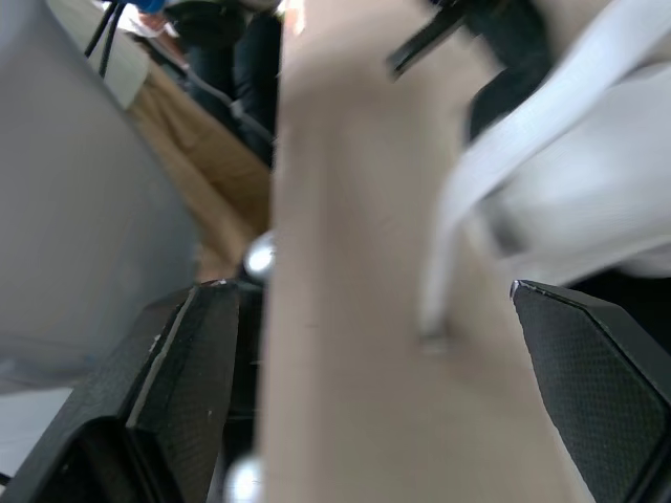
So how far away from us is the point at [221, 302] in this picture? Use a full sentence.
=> The estimated depth of the point at [221, 302] from the camera is 86 mm.
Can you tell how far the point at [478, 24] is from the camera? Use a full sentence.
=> The range from the camera to the point at [478, 24] is 199 mm.
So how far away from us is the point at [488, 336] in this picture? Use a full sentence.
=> The point at [488, 336] is at a depth of 144 mm.
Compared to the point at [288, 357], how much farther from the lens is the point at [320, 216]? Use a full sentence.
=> The extra depth of the point at [320, 216] over the point at [288, 357] is 49 mm.
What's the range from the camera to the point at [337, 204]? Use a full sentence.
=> The point at [337, 204] is at a depth of 232 mm.
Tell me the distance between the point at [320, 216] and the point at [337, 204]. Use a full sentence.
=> The actual distance between the point at [320, 216] and the point at [337, 204] is close to 12 mm.
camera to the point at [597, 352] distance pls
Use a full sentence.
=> The depth of the point at [597, 352] is 71 mm.
